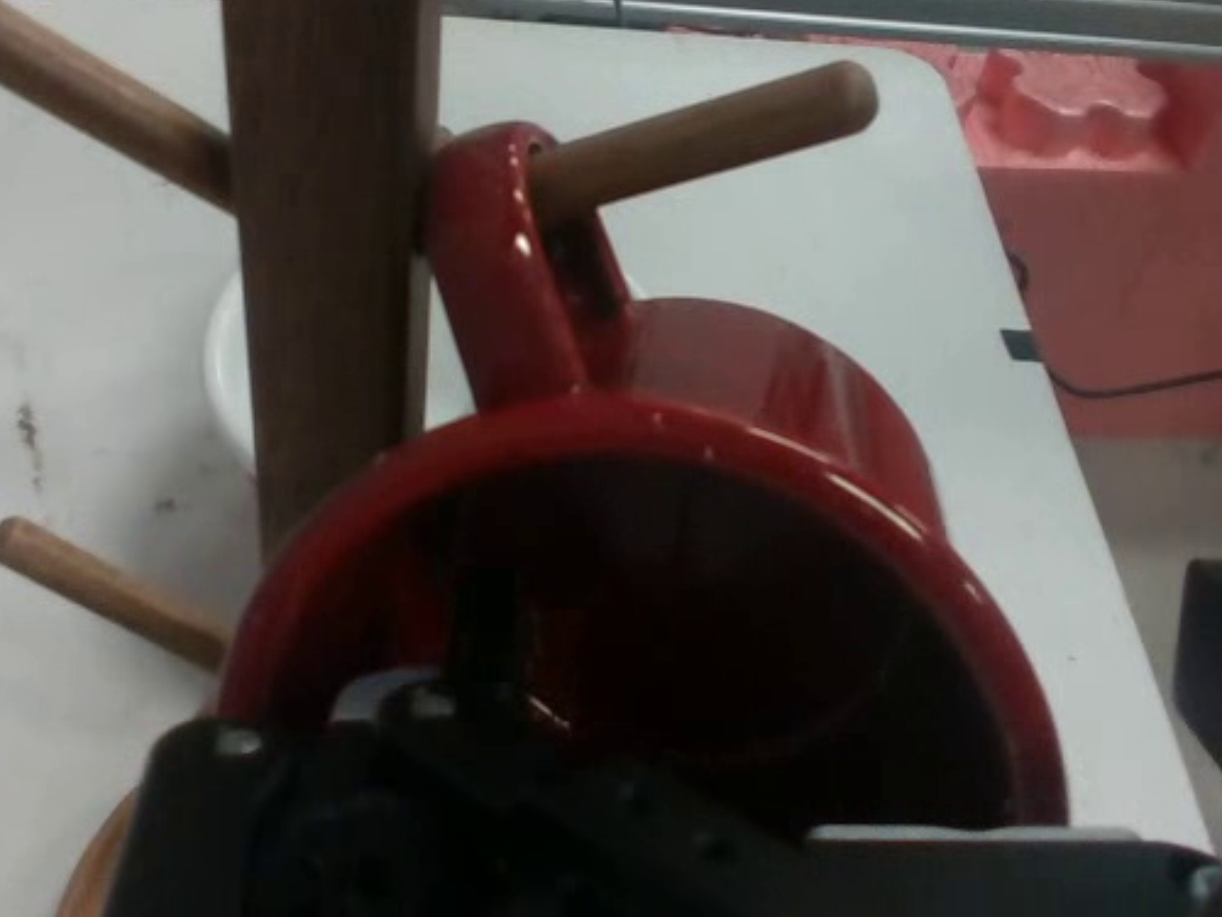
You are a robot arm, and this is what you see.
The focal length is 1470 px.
What is the true length of the peg, not its size in pixels?
Answer: 45 mm
Quick one: depth of the mug?
Answer: 165 mm
Judging from the image, how far is the mug at column 790, row 475 from the post at column 326, row 184?
Answer: 67 mm
